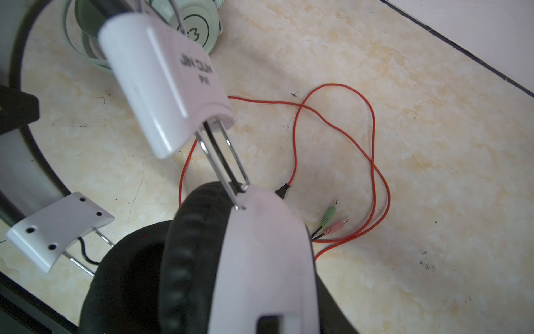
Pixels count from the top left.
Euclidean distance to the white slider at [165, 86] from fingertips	8.5cm
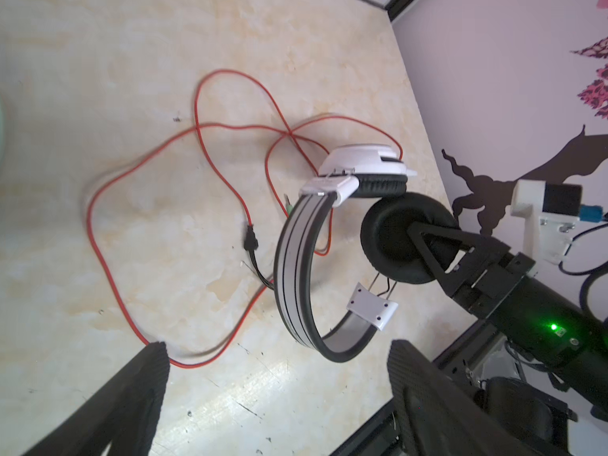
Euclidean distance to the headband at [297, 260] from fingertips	10.9cm
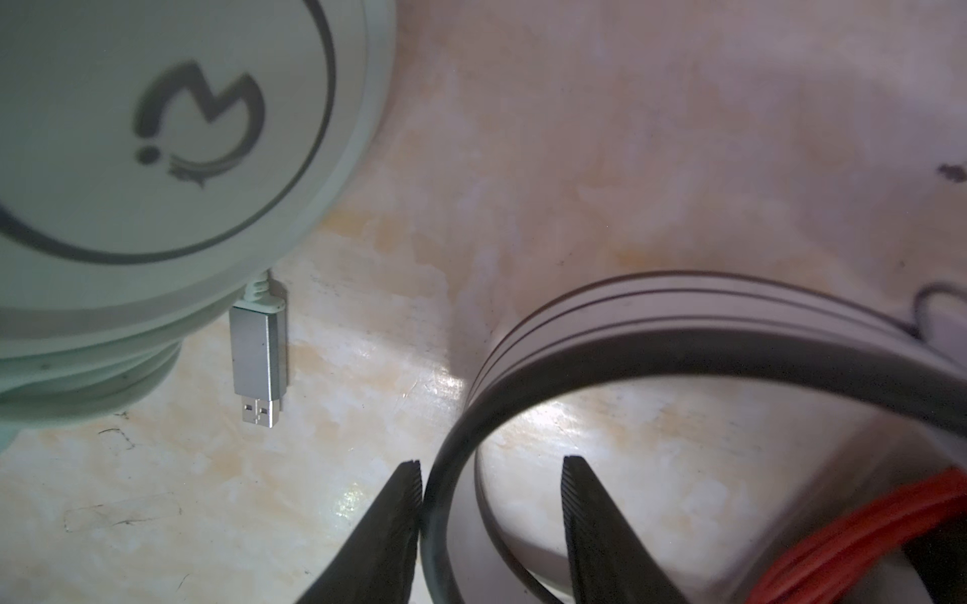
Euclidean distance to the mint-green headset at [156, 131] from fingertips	9.6cm
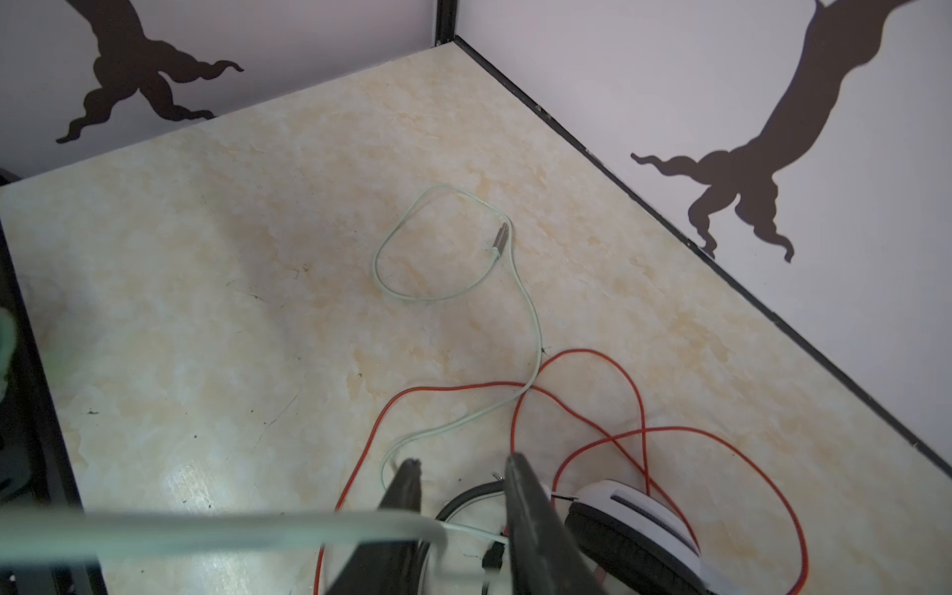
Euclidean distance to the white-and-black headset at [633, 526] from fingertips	22.6cm
